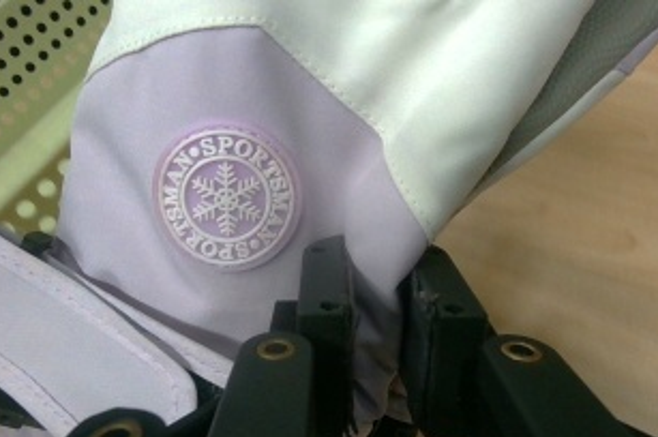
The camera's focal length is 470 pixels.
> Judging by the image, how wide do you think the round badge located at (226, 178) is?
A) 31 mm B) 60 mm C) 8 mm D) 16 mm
A) 31 mm
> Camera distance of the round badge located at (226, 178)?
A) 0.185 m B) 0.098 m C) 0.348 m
B) 0.098 m
